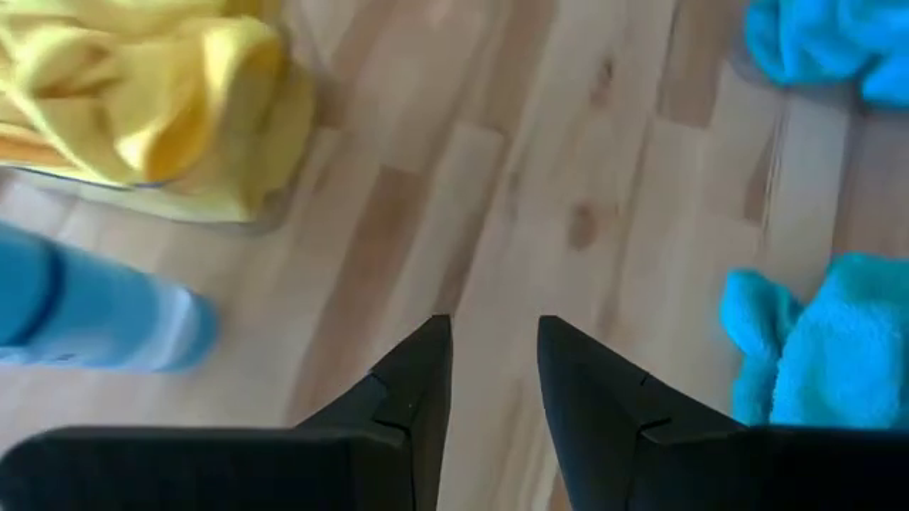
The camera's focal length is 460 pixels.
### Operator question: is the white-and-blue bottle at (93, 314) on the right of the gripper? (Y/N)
N

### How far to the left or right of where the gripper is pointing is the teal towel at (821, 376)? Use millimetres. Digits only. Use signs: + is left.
-162

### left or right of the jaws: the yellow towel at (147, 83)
left

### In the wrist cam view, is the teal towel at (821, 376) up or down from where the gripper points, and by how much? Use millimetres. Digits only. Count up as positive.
-71

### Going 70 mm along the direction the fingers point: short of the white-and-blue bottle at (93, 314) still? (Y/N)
Y

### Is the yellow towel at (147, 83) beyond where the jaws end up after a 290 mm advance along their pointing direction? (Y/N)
N

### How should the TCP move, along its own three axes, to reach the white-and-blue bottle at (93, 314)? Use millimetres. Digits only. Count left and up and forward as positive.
181, -42, 94

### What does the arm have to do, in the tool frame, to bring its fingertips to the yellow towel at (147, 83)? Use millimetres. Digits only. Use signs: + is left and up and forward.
189, 62, 183

